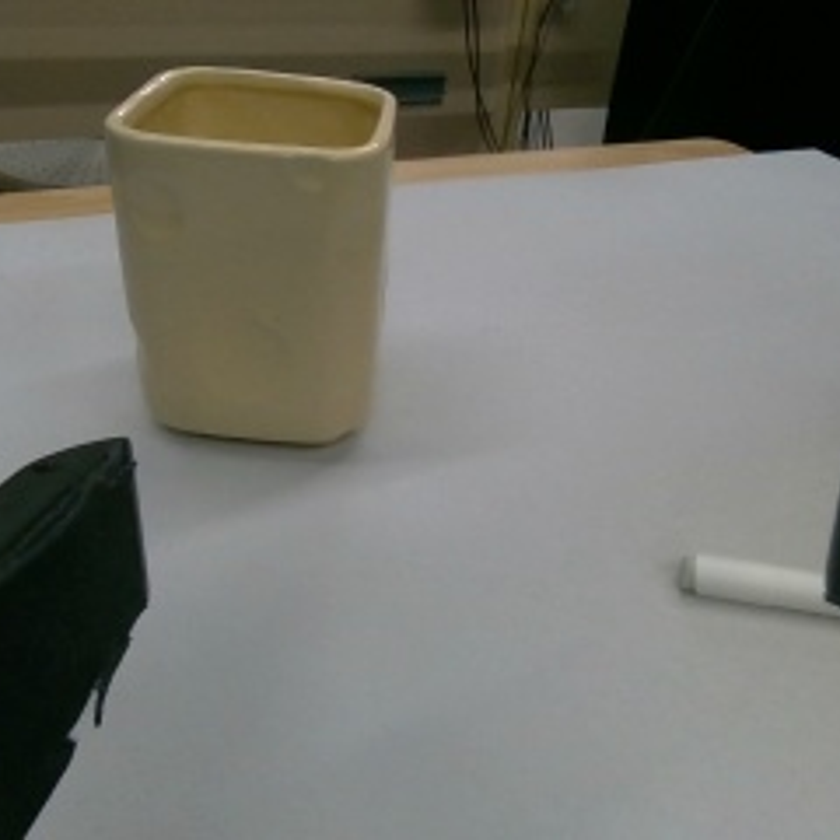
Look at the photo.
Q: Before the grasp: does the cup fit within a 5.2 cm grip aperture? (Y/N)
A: N
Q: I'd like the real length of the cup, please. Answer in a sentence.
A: Based on the photo, the length of the cup is estimated at 12.8 cm.
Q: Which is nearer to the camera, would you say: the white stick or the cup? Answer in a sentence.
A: Of the two, the white stick and the cup, the one nearest the camera is the cup.
